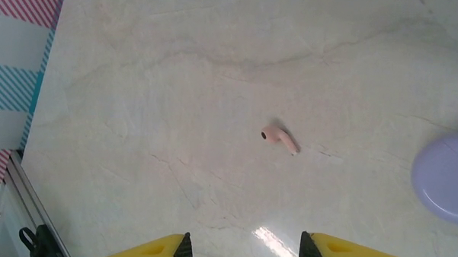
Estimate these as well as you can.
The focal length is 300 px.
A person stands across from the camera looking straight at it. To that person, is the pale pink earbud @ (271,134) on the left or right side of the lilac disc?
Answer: right
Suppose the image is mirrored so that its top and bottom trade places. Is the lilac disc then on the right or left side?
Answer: right
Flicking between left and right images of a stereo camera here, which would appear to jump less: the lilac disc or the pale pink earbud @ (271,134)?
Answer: the pale pink earbud
